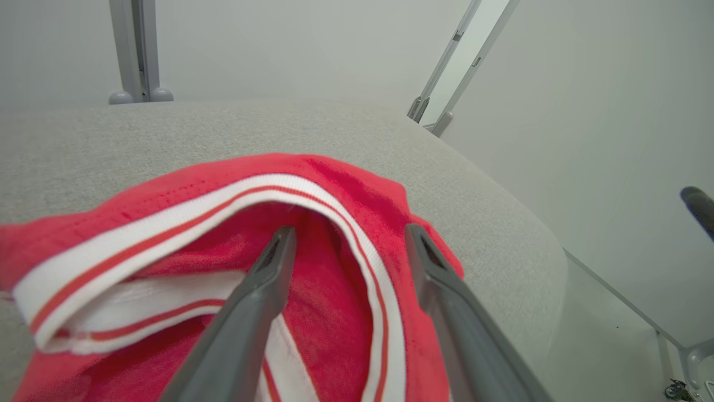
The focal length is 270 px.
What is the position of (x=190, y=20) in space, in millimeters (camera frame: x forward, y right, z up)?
(488, -302, 316)

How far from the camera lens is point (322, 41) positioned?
2.284 ft

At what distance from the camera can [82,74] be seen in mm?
428

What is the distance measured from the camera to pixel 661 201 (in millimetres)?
743

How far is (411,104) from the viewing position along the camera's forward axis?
3.960 ft

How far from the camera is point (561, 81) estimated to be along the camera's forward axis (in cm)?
81.0

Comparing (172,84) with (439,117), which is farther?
(439,117)

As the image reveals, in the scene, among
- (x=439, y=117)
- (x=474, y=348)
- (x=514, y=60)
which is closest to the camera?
(x=474, y=348)

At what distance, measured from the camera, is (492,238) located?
36.5cm

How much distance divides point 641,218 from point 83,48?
4.518 ft

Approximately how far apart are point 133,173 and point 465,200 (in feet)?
1.287

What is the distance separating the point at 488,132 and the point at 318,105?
0.783 meters

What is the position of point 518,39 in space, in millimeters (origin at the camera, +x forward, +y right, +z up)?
(858, 518, 493)

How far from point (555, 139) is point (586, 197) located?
212mm

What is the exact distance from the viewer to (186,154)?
249mm

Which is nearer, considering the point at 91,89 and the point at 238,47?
the point at 91,89

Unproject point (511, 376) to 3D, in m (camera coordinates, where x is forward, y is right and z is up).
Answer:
(0.054, 0.031, -0.037)

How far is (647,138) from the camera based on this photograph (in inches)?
28.28

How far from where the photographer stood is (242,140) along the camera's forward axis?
298 millimetres

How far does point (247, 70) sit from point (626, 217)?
115.4cm

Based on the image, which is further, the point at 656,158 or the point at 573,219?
the point at 573,219

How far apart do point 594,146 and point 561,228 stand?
0.972ft

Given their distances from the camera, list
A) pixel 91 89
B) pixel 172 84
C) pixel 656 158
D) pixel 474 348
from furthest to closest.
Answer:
pixel 656 158
pixel 172 84
pixel 91 89
pixel 474 348
